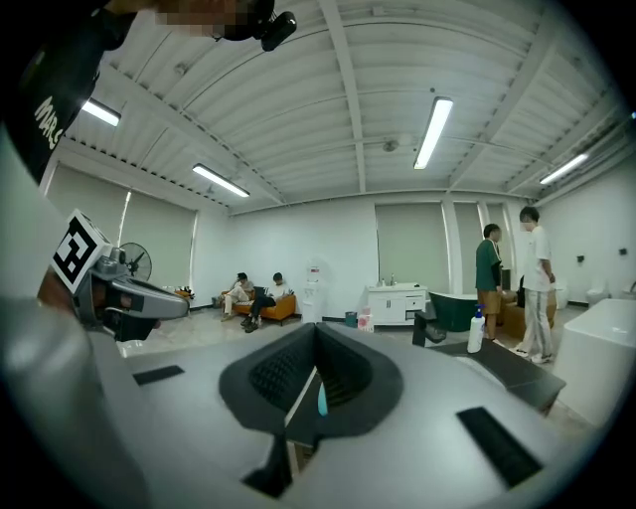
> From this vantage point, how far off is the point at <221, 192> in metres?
about 3.08 m
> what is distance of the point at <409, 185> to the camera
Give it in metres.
about 2.56 m
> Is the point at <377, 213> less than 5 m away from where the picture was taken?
yes
